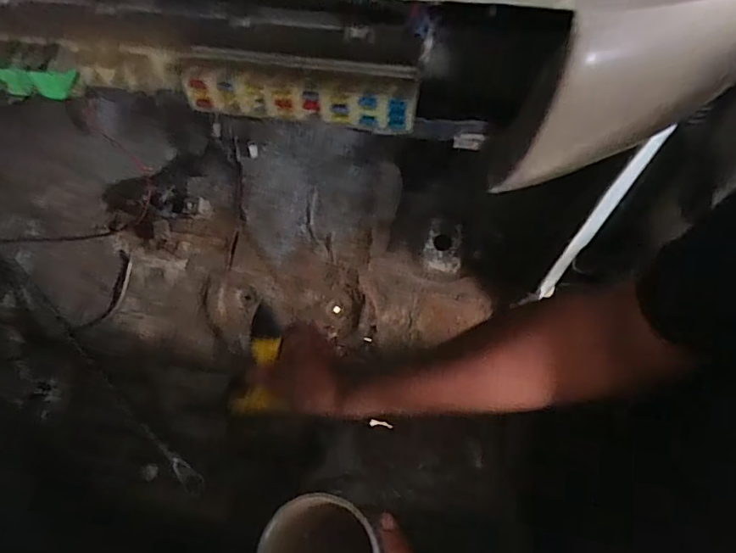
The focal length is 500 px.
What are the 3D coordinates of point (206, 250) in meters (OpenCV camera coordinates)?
(-0.246, -0.039, 0.758)

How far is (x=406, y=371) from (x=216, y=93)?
0.308m

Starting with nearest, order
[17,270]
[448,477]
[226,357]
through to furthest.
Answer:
[448,477]
[226,357]
[17,270]

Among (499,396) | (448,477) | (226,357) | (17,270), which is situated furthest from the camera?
(17,270)

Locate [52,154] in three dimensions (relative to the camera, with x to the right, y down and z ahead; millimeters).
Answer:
(-512, -198, 808)

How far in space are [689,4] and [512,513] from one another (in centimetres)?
54.0

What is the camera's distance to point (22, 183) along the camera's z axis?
79.3cm

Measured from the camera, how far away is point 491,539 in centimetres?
55.5

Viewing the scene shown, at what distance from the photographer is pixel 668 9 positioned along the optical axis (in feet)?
0.617

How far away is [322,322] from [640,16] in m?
0.583

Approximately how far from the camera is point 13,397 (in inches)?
25.03

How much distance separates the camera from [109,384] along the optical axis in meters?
0.654

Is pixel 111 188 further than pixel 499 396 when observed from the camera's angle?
Yes

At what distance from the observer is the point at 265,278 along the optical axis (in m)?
0.749

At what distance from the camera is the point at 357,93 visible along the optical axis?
0.283 meters

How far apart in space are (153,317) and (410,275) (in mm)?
380

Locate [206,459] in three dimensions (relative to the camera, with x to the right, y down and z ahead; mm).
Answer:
(-202, 229, 623)

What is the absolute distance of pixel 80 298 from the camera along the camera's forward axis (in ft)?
2.393

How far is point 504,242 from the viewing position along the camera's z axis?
70.2 centimetres

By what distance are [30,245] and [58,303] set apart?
11.3 cm

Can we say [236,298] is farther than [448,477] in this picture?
Yes

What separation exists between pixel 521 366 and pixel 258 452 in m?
0.374

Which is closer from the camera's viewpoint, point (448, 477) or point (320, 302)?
point (448, 477)
